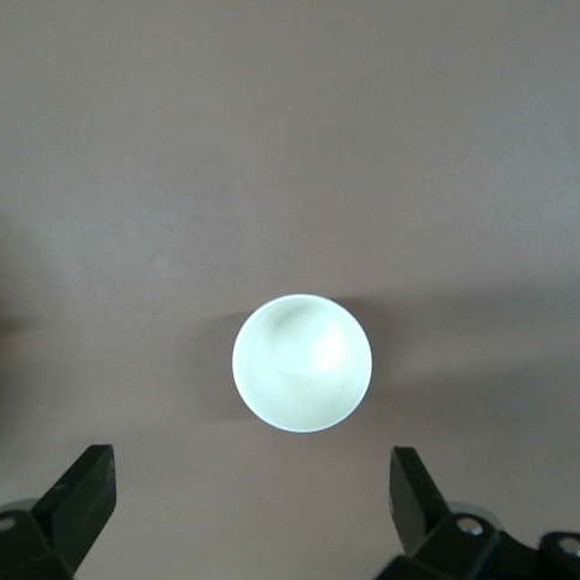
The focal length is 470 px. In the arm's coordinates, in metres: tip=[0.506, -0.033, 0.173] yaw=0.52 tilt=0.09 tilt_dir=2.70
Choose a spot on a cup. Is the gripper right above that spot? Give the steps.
Cup: pixel (302, 363)
Where the gripper would land: (280, 379)
Offset right in the image ≈ 0.016 m
Offset up in the image ≈ 0.010 m
Image right, in the arm's axes = (cos(yaw), sin(yaw)) = (cos(0.52), sin(0.52)) = (0.868, 0.497)
Image up, in the arm's axes = (-sin(yaw), cos(yaw)) = (-0.497, 0.868)
Move = offset right · image right + offset up · image up = 0.016 · (0.868, 0.497) + 0.010 · (-0.497, 0.868) = (0.009, 0.017) m
Target = tip + move = (0.506, -0.033) + (0.009, 0.017) = (0.515, -0.016) m
Length of the move = √(0.009² + 0.017²) = 0.019 m
Lined up (within 0.02 m)? 0.019 < 0.02, so yes
